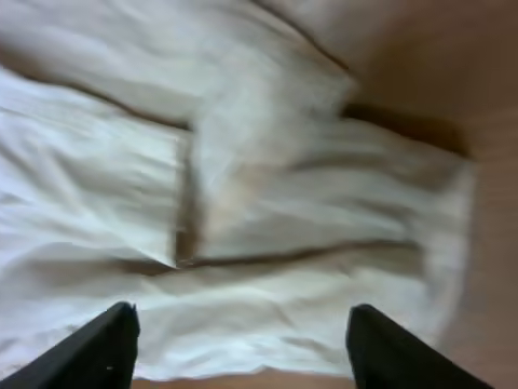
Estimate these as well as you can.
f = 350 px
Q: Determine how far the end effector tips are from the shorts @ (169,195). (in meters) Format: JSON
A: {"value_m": 0.163}
